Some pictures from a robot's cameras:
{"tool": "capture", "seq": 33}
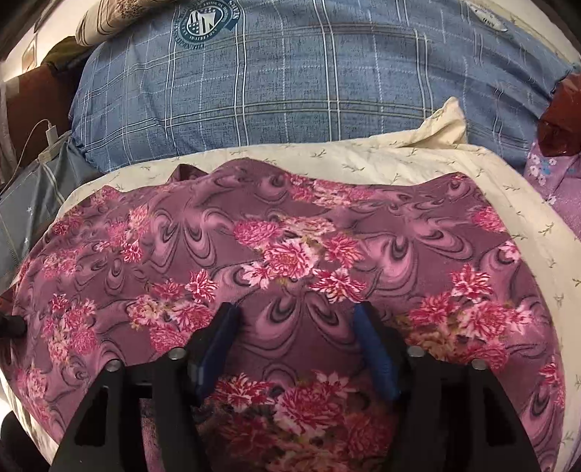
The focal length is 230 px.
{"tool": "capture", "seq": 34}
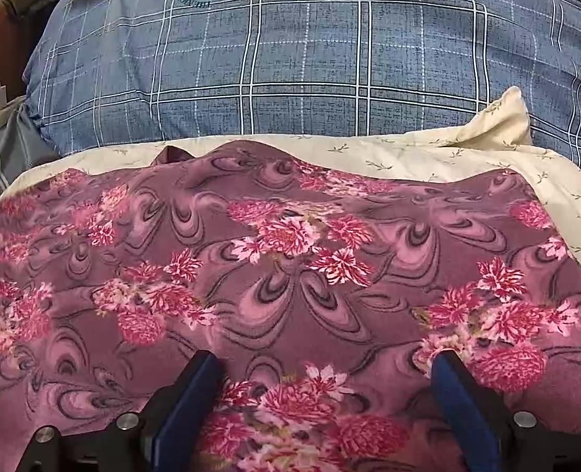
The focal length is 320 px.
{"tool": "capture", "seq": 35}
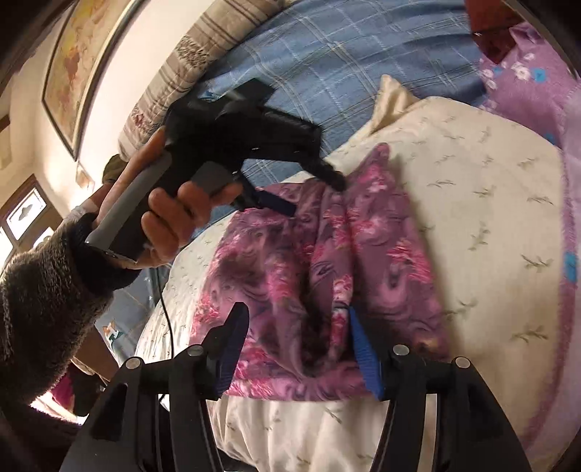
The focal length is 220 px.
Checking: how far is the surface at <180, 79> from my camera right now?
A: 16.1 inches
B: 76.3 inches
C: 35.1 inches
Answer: A
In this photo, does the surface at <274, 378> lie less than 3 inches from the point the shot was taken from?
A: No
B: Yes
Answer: A
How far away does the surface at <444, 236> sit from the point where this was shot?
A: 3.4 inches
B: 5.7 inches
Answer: B
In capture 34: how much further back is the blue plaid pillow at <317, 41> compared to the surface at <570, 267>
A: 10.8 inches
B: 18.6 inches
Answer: A
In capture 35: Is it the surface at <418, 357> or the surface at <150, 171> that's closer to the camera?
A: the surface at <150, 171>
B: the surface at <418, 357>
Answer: B
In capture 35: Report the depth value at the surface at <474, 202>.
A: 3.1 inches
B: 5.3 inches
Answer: B
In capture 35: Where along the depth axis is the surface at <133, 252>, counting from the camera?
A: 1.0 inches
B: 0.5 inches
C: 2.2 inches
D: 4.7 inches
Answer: D
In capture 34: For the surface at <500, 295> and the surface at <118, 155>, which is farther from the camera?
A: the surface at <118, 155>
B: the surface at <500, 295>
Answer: A
